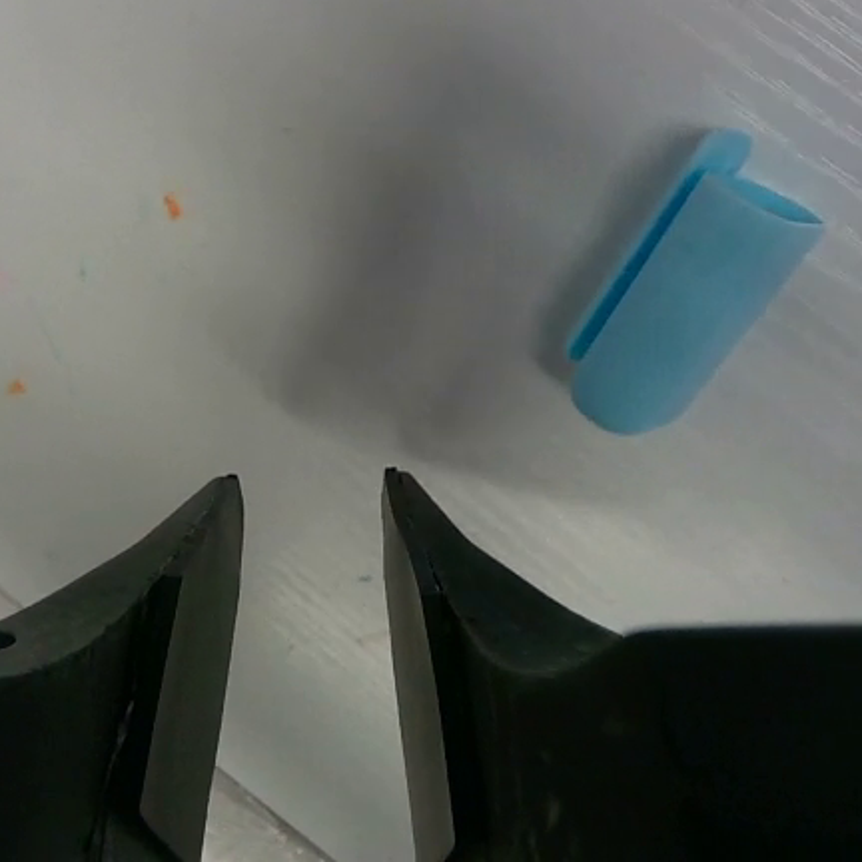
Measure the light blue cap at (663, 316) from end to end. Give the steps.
True size ≈ 4.3 cm
Opposite edges: (589, 415), (761, 188)
Apparent size = √((761 - 589)² + (415 - 188)²) = 285 px
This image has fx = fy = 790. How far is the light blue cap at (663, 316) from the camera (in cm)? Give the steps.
Depth = focal length × true size / apparent size = 790 × 4.3 / 285 = 11.9 cm
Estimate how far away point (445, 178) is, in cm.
13.1
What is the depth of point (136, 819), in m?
0.07
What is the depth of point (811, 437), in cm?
12.5
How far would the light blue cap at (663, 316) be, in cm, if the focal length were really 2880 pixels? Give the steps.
Depth = focal length × true size / apparent size = 2880 × 4.3 / 285 = 43.5 cm
